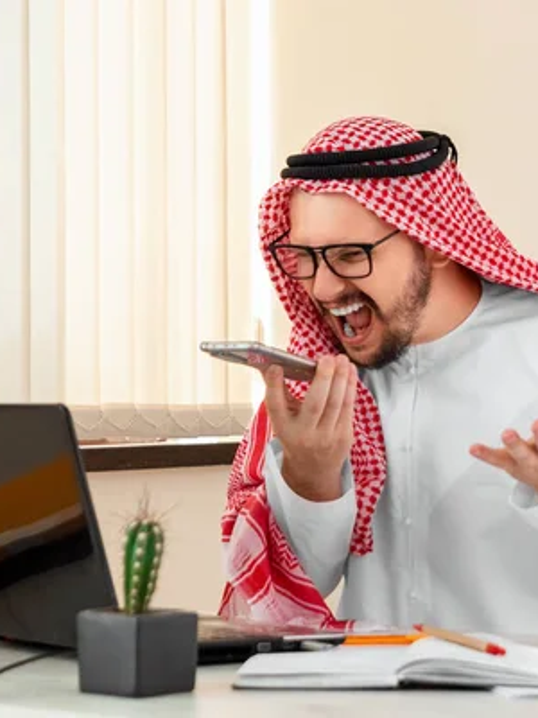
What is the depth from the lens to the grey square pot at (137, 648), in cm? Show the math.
Edges: (76, 653), (197, 653)
Physical span across the line of sight: about 10.3 cm
Span in pixels = 197 - 76 = 121 px
Focal length: about 1530 px
Distance = focal length * physical span / span in pixels = 1530 * 10.3 / 121 = 130.2 cm
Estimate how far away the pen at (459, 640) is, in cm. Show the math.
Edges: (413, 626), (506, 652)
Physical span across the line of sight: about 9.1 cm
Span in pixels = sqrt((506 - 413)^2 + (652 - 626)^2) = 97 px
Distance = focal length * physical span / span in pixels = 1530 * 9.1 / 97 = 143.5 cm
